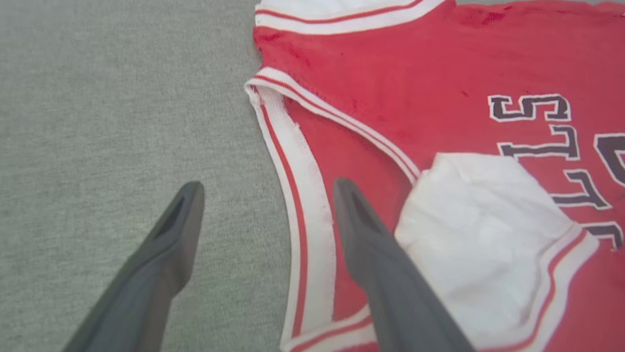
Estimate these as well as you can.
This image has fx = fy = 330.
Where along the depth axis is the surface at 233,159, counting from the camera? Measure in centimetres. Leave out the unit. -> 18.3
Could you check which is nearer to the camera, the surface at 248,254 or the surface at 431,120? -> surface at 248,254
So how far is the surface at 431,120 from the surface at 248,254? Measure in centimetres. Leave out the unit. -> 14.3
